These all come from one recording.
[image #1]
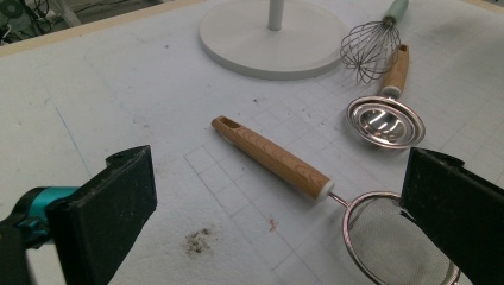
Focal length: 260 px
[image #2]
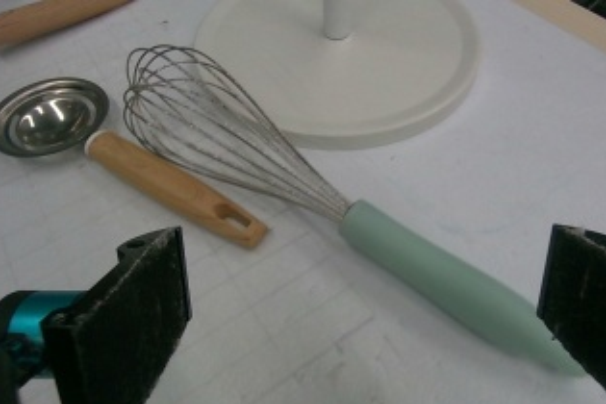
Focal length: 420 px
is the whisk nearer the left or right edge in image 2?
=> Left.
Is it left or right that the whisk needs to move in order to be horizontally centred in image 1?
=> Left.
